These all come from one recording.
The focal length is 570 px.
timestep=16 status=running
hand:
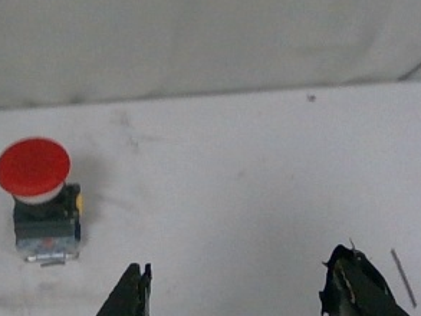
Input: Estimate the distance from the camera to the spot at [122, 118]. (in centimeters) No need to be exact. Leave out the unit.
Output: 42
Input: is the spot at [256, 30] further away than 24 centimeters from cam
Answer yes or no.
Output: Yes.
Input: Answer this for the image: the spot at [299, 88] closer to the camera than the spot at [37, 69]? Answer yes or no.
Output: No.
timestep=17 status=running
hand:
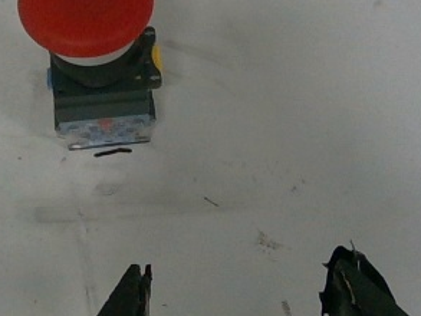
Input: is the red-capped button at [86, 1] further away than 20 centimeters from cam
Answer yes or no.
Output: No.
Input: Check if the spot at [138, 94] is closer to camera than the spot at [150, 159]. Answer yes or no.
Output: Yes.
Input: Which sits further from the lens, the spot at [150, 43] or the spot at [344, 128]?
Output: spot at [344, 128]
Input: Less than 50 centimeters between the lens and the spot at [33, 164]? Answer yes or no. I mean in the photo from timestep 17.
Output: Yes.
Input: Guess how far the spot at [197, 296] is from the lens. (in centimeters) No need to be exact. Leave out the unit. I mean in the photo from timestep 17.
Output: 20
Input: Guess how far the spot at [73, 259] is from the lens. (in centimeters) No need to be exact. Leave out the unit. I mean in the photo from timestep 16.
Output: 34
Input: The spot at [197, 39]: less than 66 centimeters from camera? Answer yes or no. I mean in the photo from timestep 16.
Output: Yes.
